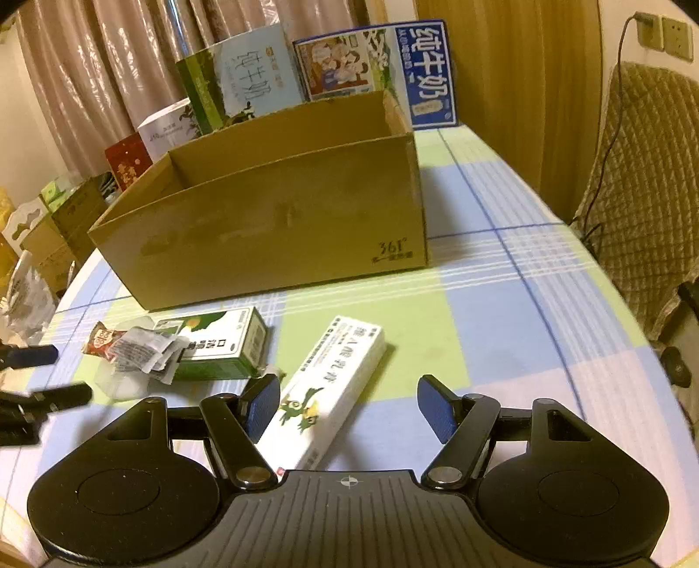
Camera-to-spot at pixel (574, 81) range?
Around 520 mm.
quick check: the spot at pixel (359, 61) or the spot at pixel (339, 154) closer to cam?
The spot at pixel (339, 154).
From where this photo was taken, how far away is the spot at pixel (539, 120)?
Around 611 mm.
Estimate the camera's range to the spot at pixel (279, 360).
Around 261 mm.
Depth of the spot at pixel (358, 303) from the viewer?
Around 288 mm.
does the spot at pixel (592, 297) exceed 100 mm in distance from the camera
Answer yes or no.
Yes.
